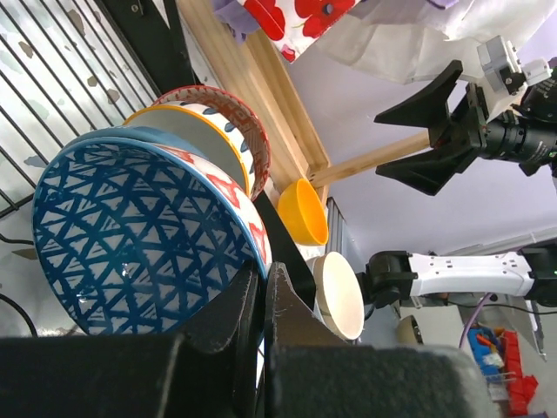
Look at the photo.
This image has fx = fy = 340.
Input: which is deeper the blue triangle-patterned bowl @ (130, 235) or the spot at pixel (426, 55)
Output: the spot at pixel (426, 55)
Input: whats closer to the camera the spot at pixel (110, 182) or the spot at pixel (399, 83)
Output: the spot at pixel (110, 182)
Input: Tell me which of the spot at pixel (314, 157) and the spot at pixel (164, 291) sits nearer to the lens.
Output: the spot at pixel (164, 291)
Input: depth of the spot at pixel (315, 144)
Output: 77.4 cm
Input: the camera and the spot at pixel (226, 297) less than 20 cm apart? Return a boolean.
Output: true
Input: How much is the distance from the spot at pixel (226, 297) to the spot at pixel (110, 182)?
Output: 9.6 cm
